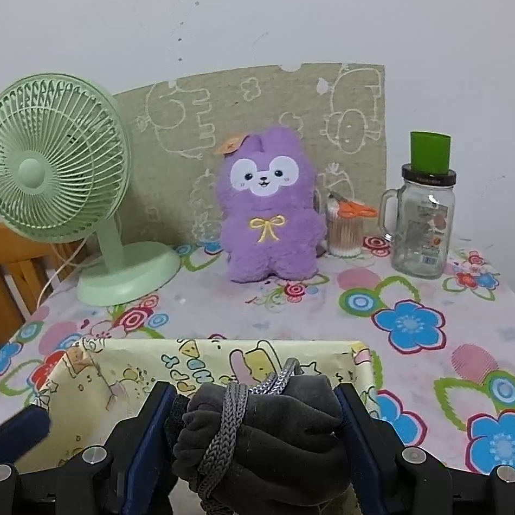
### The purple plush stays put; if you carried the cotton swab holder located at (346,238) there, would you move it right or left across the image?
left

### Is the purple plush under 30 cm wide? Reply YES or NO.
YES

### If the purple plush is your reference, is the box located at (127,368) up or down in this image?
down

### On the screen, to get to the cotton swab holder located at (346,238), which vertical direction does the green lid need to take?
down

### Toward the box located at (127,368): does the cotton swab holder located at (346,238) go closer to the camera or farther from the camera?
closer

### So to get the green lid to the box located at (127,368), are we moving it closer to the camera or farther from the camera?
closer

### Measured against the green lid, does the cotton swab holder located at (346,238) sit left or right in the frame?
left

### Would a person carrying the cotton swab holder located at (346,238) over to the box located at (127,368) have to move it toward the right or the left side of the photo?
left

